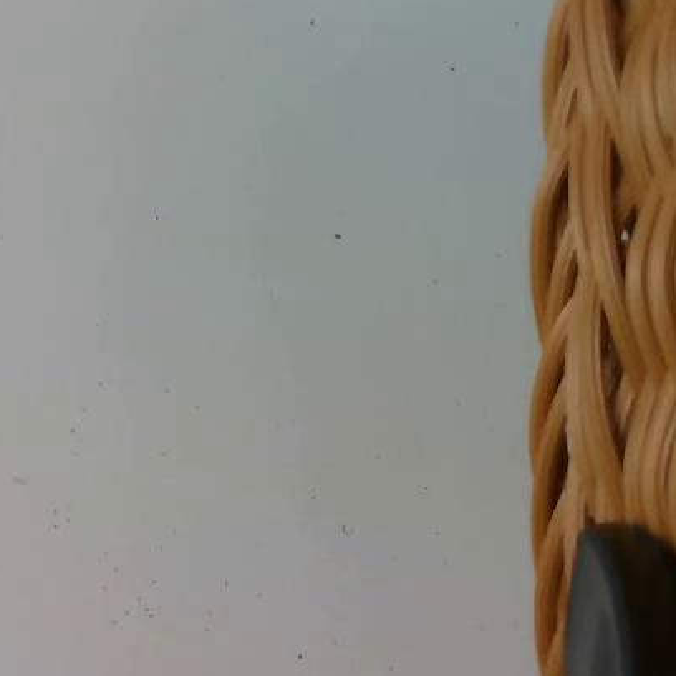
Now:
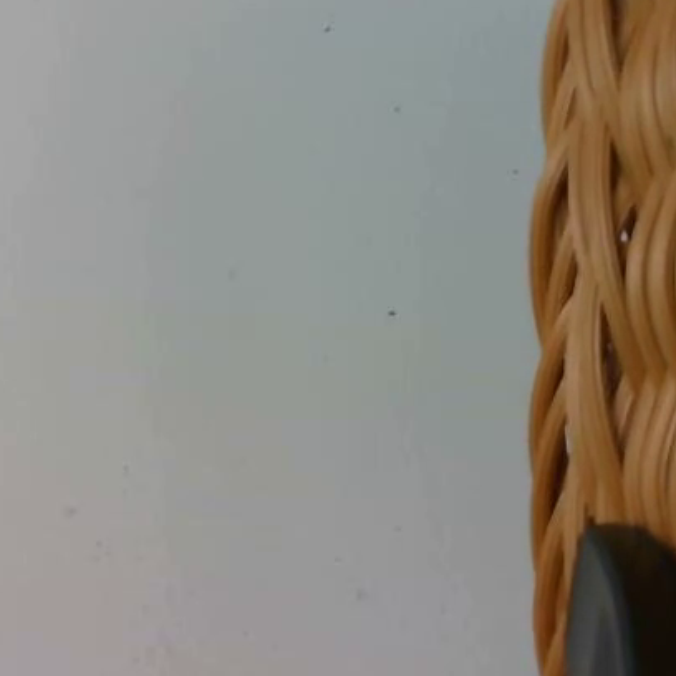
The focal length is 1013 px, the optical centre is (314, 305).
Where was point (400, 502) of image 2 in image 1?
[371, 440]
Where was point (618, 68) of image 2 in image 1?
moved
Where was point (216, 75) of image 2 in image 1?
[116, 25]
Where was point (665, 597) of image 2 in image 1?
on the gripper
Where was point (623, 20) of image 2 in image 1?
moved
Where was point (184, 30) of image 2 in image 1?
out of view
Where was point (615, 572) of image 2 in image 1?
on the gripper
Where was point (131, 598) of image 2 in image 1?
[95, 573]
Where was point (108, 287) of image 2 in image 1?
[30, 258]
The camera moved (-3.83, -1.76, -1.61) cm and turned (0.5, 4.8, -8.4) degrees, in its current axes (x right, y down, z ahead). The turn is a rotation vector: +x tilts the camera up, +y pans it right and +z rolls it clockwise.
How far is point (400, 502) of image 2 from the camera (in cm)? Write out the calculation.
Same point in image 1: (371, 440)
Lens distortion: small
With the camera's turn undone = (371, 440) rotated by (-0.5, -4.8, 8.4) degrees = (265, 450)
Shift in x = 265 − 400 = -135 px
Pixels from centre = 265 − 314 = -49 px
Depth = (focal length × move right − pixels from centre × move ahead) ÷ shift = (1013 × (-3.83) − (-49) × (-1.61)) ÷ (-135) = (-3879.79 − 78.89) ÷ (-135) = -3958.68 ÷ (-135) = 29.3 cm
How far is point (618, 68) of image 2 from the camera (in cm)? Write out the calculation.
Same point in image 1: it moved, so can't triangulate
Depth by eye ≈ 11.5 cm
